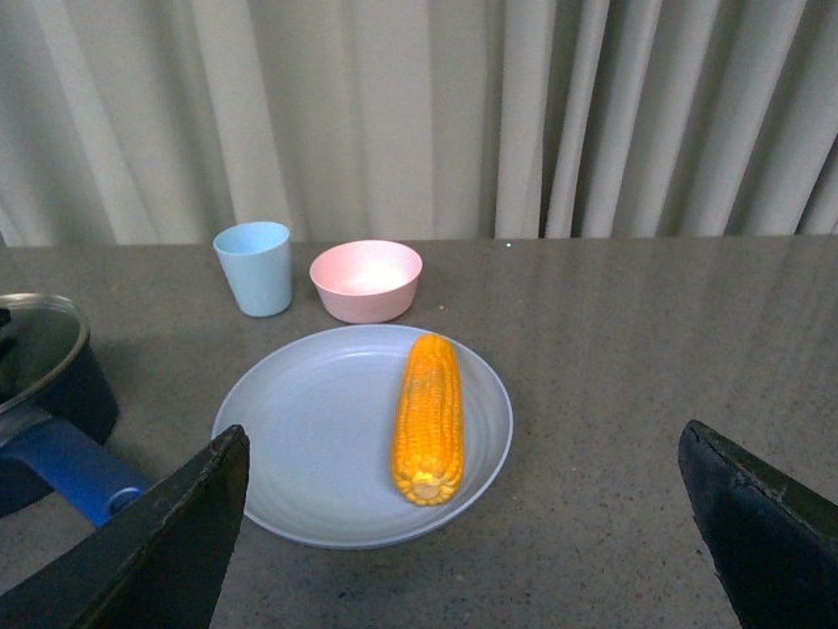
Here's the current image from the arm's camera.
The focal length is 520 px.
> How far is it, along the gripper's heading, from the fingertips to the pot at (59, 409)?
About 20.5 cm
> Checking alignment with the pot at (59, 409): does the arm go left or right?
Left
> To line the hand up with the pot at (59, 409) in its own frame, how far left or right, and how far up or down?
Left 26.1 cm; down 16.5 cm
